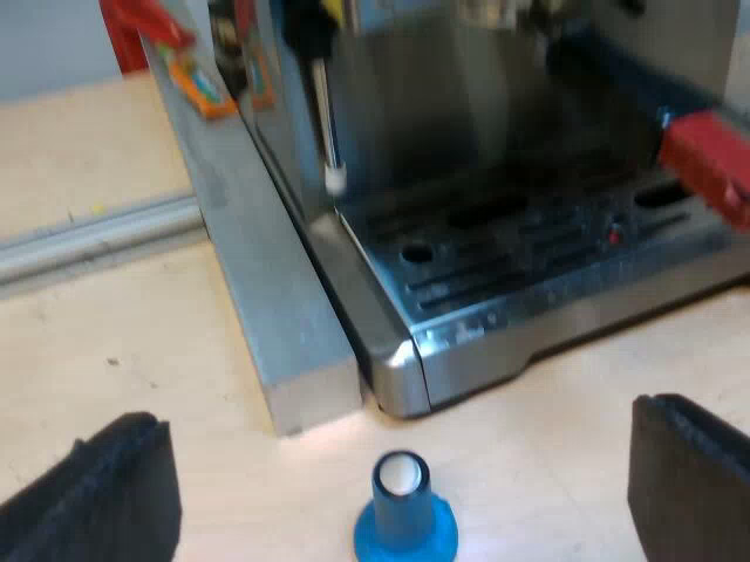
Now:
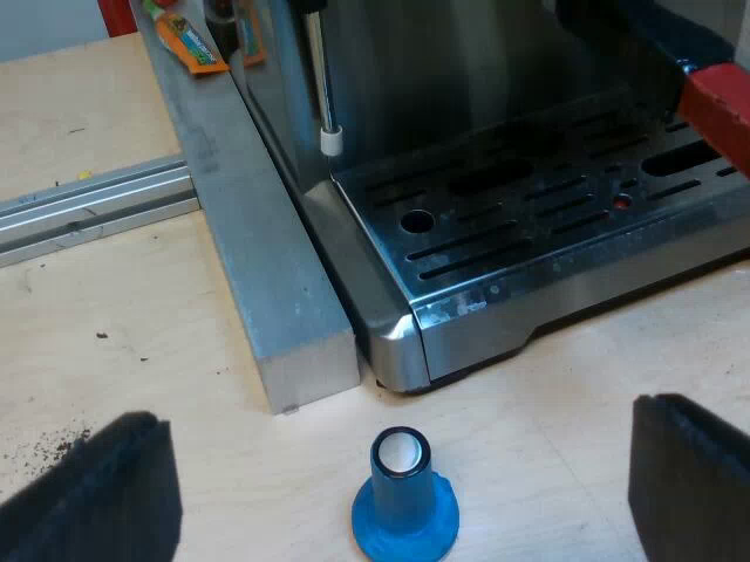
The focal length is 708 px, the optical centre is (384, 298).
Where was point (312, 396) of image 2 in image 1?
[316, 420]
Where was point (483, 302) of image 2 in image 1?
[481, 330]
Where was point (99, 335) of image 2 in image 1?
[110, 362]
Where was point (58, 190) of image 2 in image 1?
[72, 221]
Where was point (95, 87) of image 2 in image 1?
[109, 124]
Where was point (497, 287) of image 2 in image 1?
[495, 315]
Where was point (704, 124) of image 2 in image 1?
[684, 167]
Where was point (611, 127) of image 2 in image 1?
[603, 161]
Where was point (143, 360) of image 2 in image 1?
[153, 386]
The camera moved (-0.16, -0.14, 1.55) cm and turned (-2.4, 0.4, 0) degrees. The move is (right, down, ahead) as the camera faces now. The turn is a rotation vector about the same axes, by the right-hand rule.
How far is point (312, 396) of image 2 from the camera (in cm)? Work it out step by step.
Match in image 1: (316, 420)
Lens distortion: small
With the camera's turn undone = (316, 420) rotated by (2.4, -0.4, 0) degrees = (311, 390)
Shift in y = 390 - 396 = -6 px, too small to triangulate
Estimated depth: about 38.2 cm
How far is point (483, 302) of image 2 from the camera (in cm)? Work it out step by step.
Match in image 1: (481, 330)
Lens distortion: small
With the camera's turn undone = (481, 330) rotated by (2.4, -0.4, 0) degrees = (476, 300)
Shift in x = 476 - 483 = -7 px, too small to triangulate
Estimated depth: about 36.1 cm
